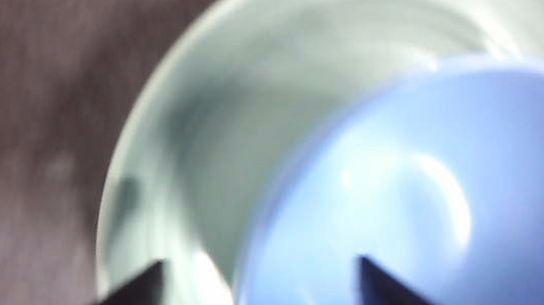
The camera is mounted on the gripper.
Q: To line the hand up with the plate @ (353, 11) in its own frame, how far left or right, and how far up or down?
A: right 3.1 centimetres, then up 6.3 centimetres
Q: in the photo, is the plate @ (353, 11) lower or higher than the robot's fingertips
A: higher
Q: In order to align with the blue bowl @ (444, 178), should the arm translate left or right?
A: right
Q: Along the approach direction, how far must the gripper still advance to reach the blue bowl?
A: 5.6 centimetres
